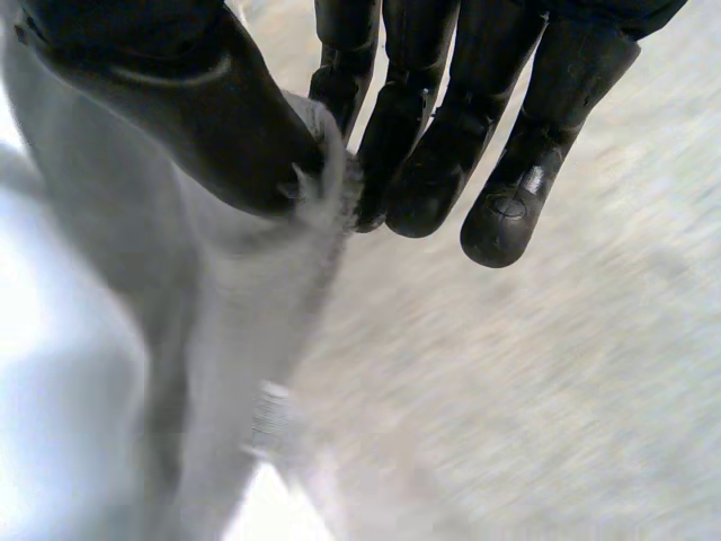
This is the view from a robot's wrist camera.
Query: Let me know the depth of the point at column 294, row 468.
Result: 62.3 cm
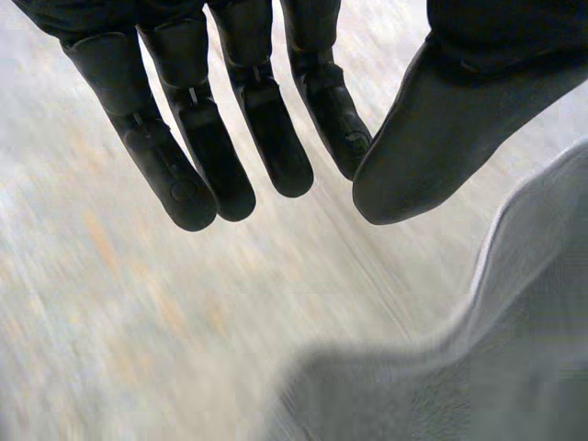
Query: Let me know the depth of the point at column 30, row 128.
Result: 61.4 cm
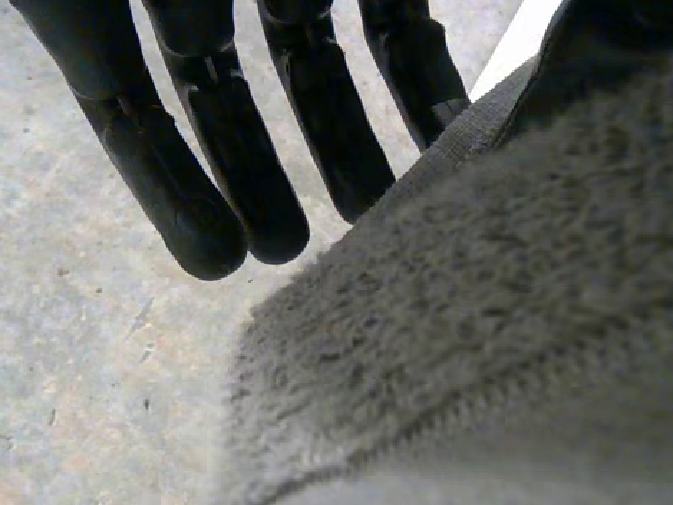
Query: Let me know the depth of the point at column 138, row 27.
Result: 52.1 cm
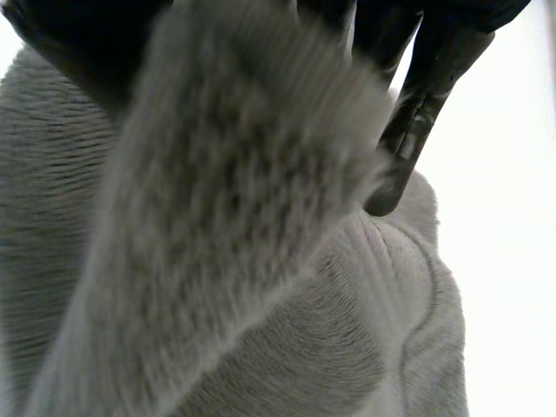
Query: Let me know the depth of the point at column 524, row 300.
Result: 41.3 cm
